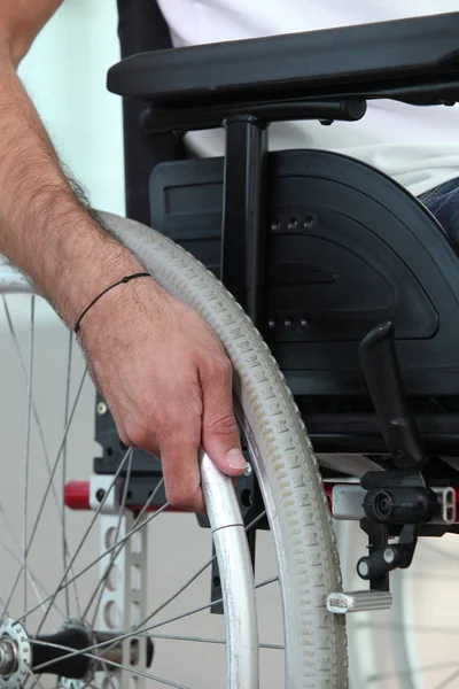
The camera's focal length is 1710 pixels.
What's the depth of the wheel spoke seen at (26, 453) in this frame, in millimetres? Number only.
1538
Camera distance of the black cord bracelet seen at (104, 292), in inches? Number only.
41.2
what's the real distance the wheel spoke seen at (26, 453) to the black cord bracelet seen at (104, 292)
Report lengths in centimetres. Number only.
51.9
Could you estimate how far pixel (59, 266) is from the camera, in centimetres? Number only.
107.9
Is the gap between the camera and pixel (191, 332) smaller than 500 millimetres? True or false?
false
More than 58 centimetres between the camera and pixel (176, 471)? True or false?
true
